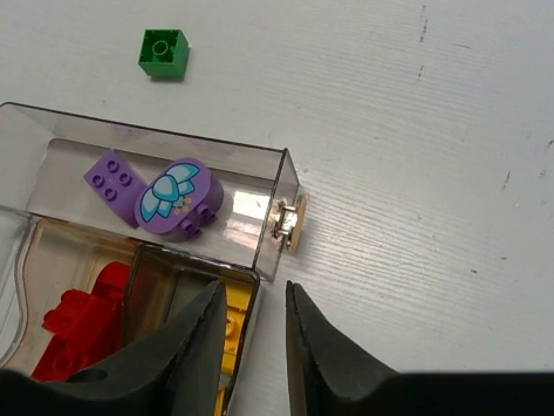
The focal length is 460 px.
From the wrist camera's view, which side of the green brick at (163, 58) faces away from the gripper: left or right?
Left.
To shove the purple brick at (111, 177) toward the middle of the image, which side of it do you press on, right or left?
Left.
